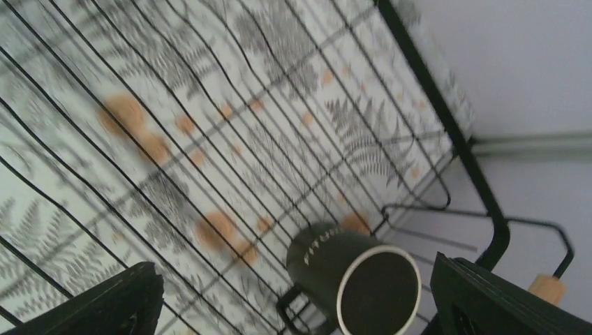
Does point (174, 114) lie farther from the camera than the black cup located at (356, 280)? yes
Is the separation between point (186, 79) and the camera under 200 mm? no
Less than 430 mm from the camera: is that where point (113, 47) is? yes
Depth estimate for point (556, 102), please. approx. 365 mm
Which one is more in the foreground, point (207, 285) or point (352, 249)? point (352, 249)
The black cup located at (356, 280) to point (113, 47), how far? approx. 305 mm
